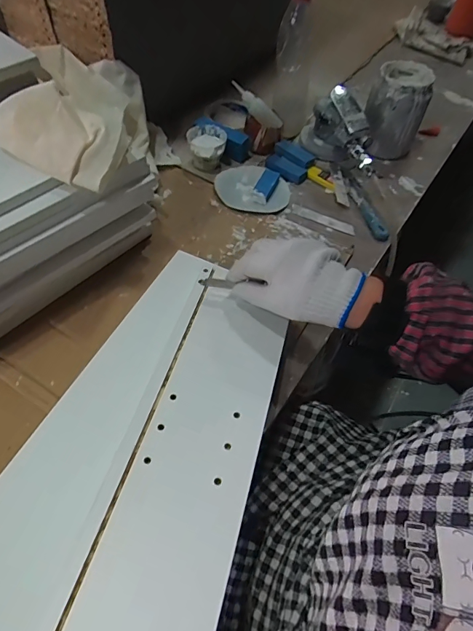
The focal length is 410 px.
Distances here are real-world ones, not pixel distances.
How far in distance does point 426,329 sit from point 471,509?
201mm

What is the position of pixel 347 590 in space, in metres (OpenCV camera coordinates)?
(0.064, 0.159, 0.240)

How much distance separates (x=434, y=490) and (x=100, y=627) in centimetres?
25.2

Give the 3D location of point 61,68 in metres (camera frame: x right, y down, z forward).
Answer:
(-0.264, -0.372, 0.626)

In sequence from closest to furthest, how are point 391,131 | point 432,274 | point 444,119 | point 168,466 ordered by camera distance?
point 168,466
point 432,274
point 391,131
point 444,119

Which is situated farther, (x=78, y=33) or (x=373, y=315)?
(x=78, y=33)

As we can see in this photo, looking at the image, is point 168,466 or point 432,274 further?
point 432,274

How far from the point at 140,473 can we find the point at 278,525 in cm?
15.9

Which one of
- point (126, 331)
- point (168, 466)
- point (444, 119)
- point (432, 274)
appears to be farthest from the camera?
point (444, 119)

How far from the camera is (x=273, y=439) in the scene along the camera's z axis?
49.3 centimetres

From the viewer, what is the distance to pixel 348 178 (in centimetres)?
69.6

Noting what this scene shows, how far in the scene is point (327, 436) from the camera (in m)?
0.468

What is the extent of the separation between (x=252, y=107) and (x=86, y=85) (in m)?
0.264

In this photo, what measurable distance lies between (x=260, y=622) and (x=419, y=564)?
0.242 metres

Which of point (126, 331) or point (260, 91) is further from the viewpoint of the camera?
point (260, 91)

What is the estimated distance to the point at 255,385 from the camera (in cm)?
42.0

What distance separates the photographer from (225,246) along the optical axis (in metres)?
0.577

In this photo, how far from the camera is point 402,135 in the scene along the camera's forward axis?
714 mm

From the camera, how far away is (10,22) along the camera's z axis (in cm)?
67.3

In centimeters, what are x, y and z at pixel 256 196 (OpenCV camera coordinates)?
(3.1, -18.3, 63.8)

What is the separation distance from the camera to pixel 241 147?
0.694m

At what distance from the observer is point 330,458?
0.461 m
